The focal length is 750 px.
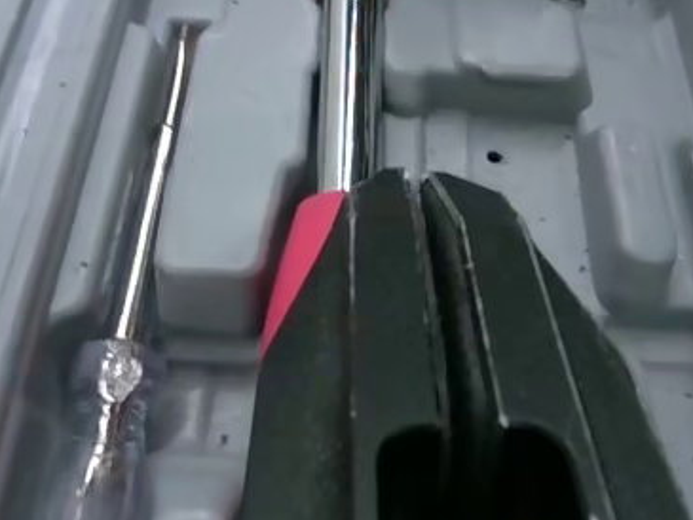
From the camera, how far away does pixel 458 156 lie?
12.3cm

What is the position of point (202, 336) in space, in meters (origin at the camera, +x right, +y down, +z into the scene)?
(-0.021, 0.011, 0.110)

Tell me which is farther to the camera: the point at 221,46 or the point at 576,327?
the point at 221,46

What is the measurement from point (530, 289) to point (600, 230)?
5.0 cm

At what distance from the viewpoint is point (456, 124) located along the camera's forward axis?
0.126 metres

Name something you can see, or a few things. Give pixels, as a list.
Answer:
- slim clear-handled screwdriver (139,283)

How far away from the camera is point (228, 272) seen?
0.102 m

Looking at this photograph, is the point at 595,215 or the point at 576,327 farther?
the point at 595,215

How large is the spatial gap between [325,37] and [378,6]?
0.037ft

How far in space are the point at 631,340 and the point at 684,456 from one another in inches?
0.71

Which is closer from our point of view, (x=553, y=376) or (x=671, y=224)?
(x=553, y=376)

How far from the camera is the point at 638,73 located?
0.433 feet

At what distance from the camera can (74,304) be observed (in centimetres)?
9.9

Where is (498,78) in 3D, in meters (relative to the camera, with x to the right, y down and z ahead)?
(0.025, -0.030, 0.121)

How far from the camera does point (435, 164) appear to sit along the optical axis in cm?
12.2

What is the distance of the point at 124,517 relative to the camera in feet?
0.325

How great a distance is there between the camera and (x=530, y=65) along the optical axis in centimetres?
12.1

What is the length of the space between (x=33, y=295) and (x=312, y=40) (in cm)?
5.9
